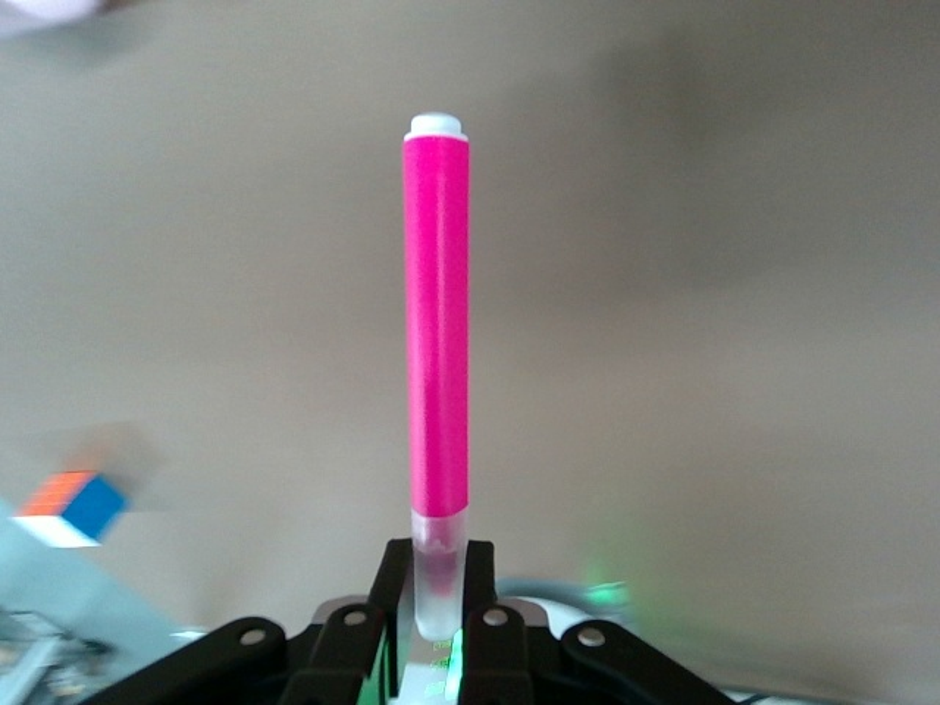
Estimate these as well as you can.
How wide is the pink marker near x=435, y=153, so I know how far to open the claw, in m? approx. 0.014 metres
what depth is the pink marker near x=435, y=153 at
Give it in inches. approx. 4.7 inches
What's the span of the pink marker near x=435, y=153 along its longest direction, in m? approx. 0.127 metres
